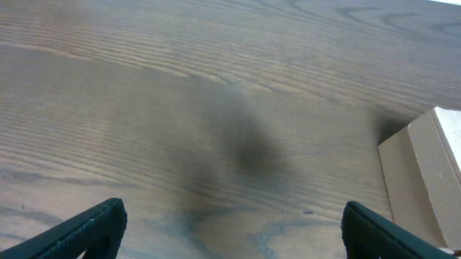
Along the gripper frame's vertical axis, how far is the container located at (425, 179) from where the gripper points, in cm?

8.2 centimeters down.

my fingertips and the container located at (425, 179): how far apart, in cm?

25.3 centimeters.

